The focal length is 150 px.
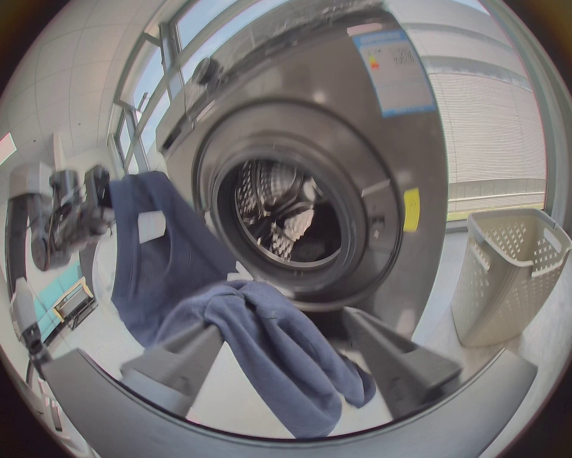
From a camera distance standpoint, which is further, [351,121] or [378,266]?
[378,266]

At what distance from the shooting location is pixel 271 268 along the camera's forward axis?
0.422 meters

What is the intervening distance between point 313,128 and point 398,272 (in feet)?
0.827

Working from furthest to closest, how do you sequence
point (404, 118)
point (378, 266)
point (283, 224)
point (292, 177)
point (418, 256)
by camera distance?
point (283, 224)
point (292, 177)
point (378, 266)
point (418, 256)
point (404, 118)

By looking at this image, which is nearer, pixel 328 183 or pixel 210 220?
pixel 328 183

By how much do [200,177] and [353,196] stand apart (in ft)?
1.075

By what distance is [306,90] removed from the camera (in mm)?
154

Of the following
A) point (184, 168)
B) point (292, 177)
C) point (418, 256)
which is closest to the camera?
point (418, 256)

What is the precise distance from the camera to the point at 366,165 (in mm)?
174

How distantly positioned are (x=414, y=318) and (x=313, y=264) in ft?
0.886

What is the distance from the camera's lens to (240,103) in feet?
0.643

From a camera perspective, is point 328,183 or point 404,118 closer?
point 404,118

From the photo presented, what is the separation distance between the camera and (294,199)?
0.569 meters

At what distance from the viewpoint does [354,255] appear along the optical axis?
0.244 meters

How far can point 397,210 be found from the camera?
0.177 meters

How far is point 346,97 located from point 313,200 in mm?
402

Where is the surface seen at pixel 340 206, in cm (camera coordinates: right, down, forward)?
(7.8, -3.2, 21.6)

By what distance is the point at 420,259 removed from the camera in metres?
0.185

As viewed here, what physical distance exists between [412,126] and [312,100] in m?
0.123

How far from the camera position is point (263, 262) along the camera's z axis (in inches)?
16.90

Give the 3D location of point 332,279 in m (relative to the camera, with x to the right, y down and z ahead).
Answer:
(0.091, 0.101, 0.292)

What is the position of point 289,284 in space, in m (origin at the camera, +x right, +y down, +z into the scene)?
(0.007, 0.139, 0.373)

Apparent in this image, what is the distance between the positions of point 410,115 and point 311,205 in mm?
439
